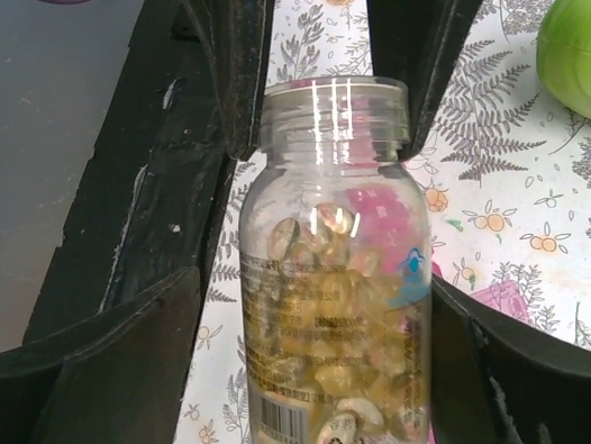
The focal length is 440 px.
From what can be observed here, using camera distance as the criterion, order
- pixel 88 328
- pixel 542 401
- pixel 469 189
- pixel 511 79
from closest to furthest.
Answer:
pixel 542 401 < pixel 88 328 < pixel 469 189 < pixel 511 79

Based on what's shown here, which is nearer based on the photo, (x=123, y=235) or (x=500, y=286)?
(x=500, y=286)

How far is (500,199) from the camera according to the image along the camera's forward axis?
30.8 cm

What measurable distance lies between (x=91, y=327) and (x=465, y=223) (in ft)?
0.877

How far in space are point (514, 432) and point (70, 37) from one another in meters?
0.509

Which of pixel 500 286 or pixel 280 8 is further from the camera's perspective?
pixel 280 8

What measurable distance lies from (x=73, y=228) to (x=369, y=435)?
32.4 centimetres

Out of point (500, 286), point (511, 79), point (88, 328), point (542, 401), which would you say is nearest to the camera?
point (542, 401)

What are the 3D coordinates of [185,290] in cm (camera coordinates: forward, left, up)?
(13.5, 3.3, -2.1)

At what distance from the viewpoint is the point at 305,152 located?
10.0cm

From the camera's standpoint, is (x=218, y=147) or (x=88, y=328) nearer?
(x=88, y=328)

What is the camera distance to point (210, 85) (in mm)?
394

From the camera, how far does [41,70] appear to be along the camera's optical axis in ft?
1.428

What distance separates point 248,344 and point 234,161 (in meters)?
0.262

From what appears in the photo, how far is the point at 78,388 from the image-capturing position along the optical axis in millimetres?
73

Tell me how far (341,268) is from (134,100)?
0.358 meters

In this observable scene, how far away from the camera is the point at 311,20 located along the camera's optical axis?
0.403m

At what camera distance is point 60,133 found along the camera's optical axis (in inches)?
15.68

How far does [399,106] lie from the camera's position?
10.5cm

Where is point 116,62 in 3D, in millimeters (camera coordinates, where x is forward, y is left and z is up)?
(422, 171, 152)

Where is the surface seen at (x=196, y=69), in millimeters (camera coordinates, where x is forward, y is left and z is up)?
(404, 91, 140)

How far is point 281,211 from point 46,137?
0.377 m

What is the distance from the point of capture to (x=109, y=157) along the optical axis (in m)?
0.377
